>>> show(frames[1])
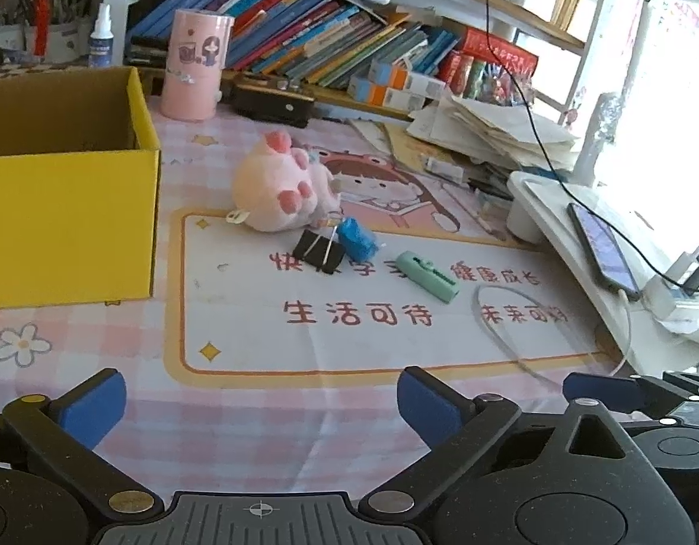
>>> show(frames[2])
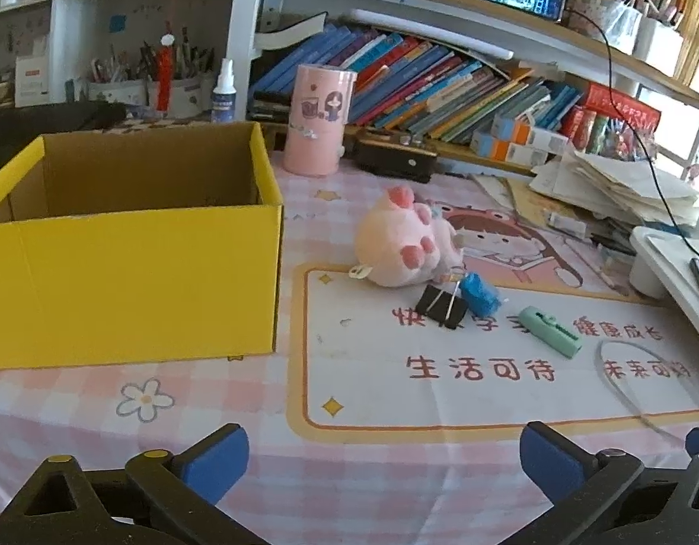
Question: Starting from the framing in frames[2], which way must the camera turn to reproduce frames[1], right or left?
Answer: Right.

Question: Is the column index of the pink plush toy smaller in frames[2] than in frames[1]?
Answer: No.

